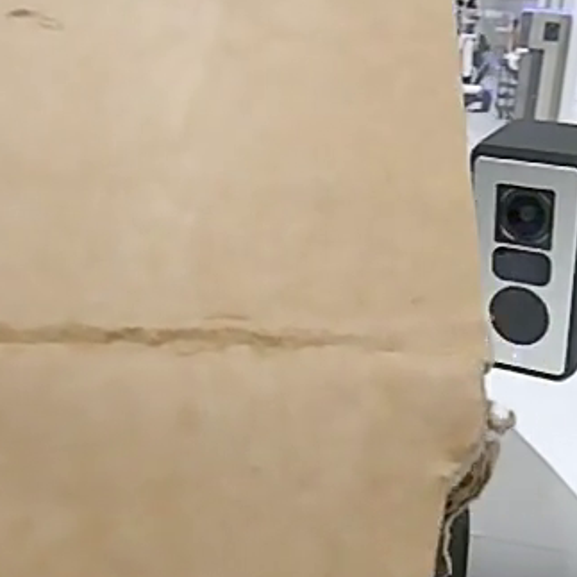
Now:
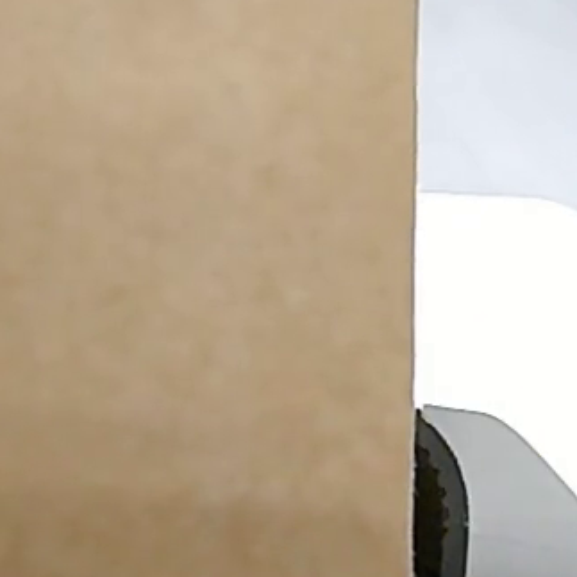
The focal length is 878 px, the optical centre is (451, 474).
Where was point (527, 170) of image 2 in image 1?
out of view
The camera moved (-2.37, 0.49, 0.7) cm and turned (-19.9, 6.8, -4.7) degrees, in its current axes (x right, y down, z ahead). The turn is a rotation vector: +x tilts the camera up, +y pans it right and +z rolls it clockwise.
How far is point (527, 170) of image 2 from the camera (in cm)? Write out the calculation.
Same point in image 1: out of view, so can't triangulate
Estimated depth ~ 204.8 cm
